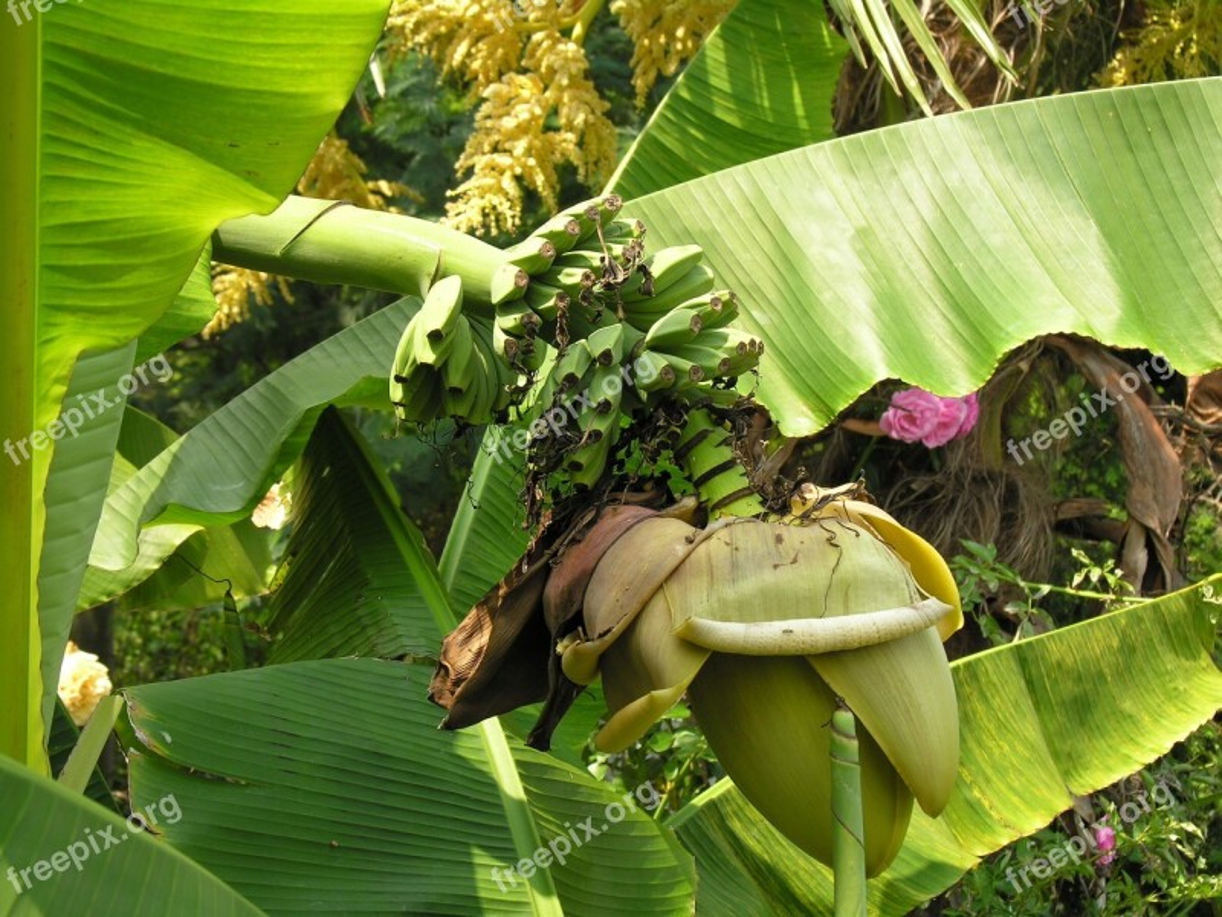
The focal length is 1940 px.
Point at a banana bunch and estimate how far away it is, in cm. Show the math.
Position in the image: (596, 274)
Opposite edges: (494, 278), (707, 268)
Size in pixels = sqrt((707 - 494)^2 + (278 - 268)^2) = 213 px
True size ≈ 13.5 cm
Depth = focal length * true size / size in pixels = 1940 * 13.5 / 213 = 123.0 cm
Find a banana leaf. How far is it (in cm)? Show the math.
Position in the image: (246, 440)
Opposite edges: (90, 563), (417, 306)
Size in pixels = sqrt((417 - 90)^2 + (563 - 306)^2) = 416 px
True size ≈ 36.3 cm
Depth = focal length * true size / size in pixels = 1940 * 36.3 / 416 = 169.3 cm
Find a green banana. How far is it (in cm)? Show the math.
Position in the image: (662, 271)
Opposite edges: (622, 295), (701, 248)
Size in pixels = sqrt((701 - 622)^2 + (295 - 248)^2) = 92 px
True size ≈ 5.8 cm
Depth = focal length * true size / size in pixels = 1940 * 5.8 / 92 = 122.3 cm
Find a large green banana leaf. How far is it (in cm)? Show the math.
Position in the image: (77, 500)
Opposite edges: (43, 720), (104, 350)
Size in pixels = sqrt((104 - 43)^2 + (720 - 350)^2) = 375 px
True size ≈ 25.4 cm
Depth = focal length * true size / size in pixels = 1940 * 25.4 / 375 = 131.4 cm
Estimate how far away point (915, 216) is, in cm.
165.0
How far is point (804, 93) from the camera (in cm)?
213.1
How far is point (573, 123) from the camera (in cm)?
217.7
